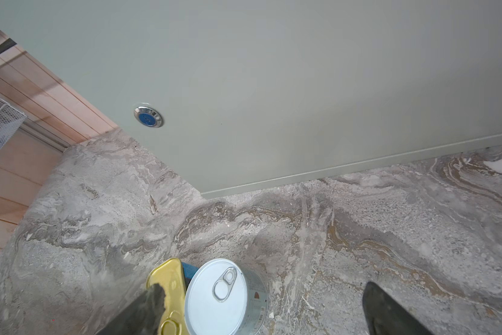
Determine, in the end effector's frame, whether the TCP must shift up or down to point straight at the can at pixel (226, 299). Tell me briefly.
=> The gripper should go down.
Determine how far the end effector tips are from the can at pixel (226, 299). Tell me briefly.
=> 13 centimeters in a straight line.
